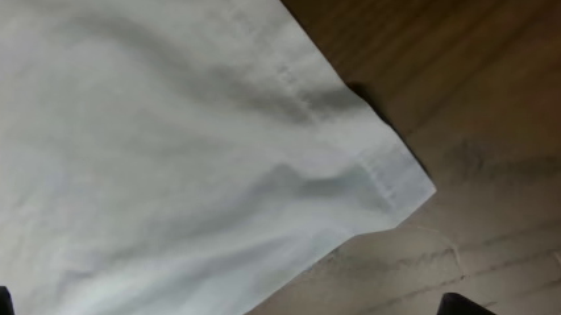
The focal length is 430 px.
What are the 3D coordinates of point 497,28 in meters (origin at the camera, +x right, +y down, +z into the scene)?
(0.080, -0.048, 0.172)

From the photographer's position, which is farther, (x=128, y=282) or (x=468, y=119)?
(x=128, y=282)

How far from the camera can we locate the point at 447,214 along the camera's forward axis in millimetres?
199

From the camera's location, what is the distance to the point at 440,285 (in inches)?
8.31

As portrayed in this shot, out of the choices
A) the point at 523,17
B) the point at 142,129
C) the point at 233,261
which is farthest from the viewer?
the point at 233,261

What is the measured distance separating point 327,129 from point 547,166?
8.9 centimetres

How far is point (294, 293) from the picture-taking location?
0.717ft

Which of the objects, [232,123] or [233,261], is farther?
[233,261]

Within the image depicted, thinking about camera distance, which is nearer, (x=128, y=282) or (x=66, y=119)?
(x=66, y=119)

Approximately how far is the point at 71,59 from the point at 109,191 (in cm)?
6.6

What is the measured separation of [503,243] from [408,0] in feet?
0.373

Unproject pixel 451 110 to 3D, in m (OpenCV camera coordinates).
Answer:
(0.068, -0.019, 0.183)

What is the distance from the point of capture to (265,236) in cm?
20.8

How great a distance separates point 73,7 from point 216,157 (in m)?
0.091

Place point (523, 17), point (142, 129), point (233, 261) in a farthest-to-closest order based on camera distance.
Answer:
point (233, 261), point (142, 129), point (523, 17)

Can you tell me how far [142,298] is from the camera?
0.227 m

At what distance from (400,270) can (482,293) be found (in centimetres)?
3.8

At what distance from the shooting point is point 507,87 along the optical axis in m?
0.178

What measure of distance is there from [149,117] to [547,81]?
16.2cm

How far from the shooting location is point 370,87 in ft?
0.596

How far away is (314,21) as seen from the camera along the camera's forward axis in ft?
0.571

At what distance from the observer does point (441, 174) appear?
192 millimetres

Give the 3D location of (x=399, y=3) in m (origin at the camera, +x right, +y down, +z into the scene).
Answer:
(0.044, -0.058, 0.170)
